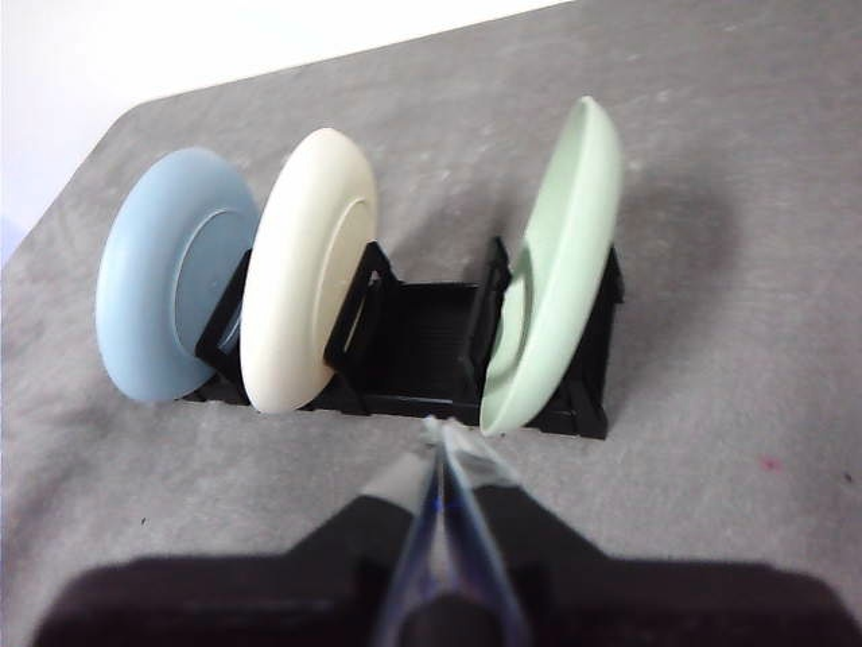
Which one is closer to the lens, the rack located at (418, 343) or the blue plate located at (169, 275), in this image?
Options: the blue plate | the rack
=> the blue plate
